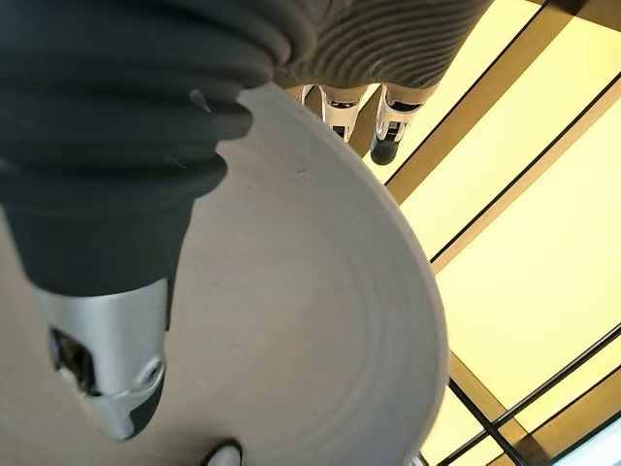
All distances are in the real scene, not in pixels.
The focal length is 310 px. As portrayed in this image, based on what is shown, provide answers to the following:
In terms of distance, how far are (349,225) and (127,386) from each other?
78mm

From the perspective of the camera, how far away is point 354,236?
108 millimetres

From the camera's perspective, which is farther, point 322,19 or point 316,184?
point 316,184

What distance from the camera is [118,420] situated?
0.250ft

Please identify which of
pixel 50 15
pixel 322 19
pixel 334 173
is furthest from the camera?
pixel 334 173

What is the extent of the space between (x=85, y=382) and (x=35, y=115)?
54 millimetres

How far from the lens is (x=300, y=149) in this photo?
95mm

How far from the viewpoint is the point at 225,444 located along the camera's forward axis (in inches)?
6.39

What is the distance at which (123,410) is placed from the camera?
0.07 m

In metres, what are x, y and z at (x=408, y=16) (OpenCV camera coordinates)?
(0.025, -0.052, 0.070)

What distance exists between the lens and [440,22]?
73 mm

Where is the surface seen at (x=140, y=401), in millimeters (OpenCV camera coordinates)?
(-39, 39, 77)

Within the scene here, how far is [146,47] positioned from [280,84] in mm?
45

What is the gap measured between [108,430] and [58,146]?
0.243 feet

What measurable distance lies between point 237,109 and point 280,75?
0.079 feet

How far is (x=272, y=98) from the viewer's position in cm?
7.8

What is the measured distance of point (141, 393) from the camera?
7.6cm

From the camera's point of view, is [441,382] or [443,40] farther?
[441,382]

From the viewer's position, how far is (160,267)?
0.215ft

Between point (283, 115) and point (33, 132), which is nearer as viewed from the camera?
point (33, 132)

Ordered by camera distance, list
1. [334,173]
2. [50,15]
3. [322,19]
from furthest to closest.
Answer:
[334,173] → [322,19] → [50,15]

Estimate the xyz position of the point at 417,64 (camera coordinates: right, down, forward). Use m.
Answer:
(0.034, -0.051, 0.087)

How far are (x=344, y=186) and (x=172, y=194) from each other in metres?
0.06
